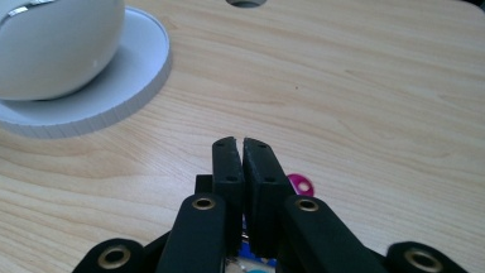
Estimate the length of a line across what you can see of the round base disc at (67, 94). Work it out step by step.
Actual size ≈ 14.9 cm
Endpoints: (6, 128), (168, 39)
Apparent size = √((168 - 6)² + (128 - 39)²) = 185 px
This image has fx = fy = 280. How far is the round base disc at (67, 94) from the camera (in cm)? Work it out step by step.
Depth = focal length · actual size / apparent size = 280 · 14.9 / 185 = 22.6 cm
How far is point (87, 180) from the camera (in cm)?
18.6
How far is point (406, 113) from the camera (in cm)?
21.7
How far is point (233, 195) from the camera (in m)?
0.080
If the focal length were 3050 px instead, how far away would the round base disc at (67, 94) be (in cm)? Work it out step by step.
Depth = focal length · actual size / apparent size = 3050 · 14.9 / 185 = 245.6 cm
